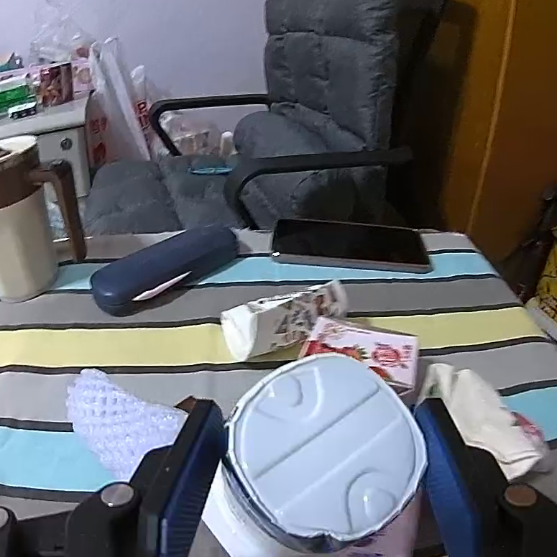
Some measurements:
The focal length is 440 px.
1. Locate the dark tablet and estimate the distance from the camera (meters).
352,246, 0.446 m
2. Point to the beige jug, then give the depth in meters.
7,217, 0.294 m
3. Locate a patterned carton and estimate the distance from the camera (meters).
284,318, 0.285 m
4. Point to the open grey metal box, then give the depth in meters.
The camera can't see the open grey metal box from here.
